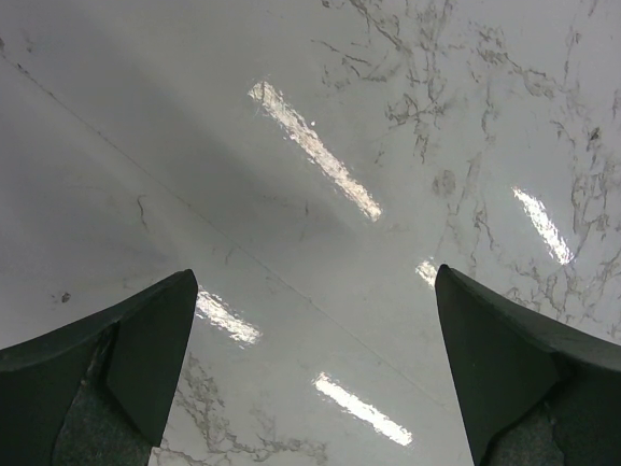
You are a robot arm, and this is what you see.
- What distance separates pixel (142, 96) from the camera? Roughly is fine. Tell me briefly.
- Measured from the camera, pixel (142, 96) is 14 cm away.
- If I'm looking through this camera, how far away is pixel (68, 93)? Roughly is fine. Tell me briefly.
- The distance from the camera to pixel (68, 93) is 13 cm.
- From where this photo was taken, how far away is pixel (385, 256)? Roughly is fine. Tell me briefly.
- Seen from the camera, pixel (385, 256) lies at a depth of 19 cm.
